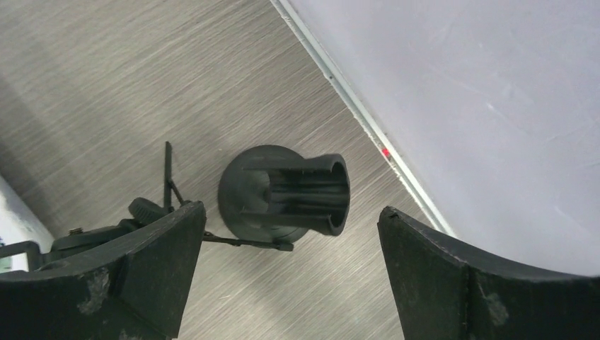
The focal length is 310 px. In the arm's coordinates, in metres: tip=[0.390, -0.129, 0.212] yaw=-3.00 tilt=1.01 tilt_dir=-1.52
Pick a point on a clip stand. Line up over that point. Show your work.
Clip stand: pixel (284, 191)
Going straight down, the gripper lands at: (287, 211)
Error right in the image ≈ -0.001 m
Error up in the image ≈ 0.011 m
Image right, in the arm's axes = (cos(yaw), sin(yaw)) = (cos(-3.00), sin(-3.00)) = (-0.990, -0.141)
Image up, in the arm's axes = (-sin(yaw), cos(yaw)) = (0.141, -0.990)
Move = error right × image right + error up × image up = -0.001 × (-0.990, -0.141) + 0.011 × (0.141, -0.990) = (0.003, -0.011) m
Target = tip + move = (0.390, -0.129) + (0.003, -0.011) = (0.393, -0.140) m
Distance to move = √(0.003² + (-0.011)²) = 0.011 m
Already lined up (within 0.02 m)? 0.011 < 0.02, so yes
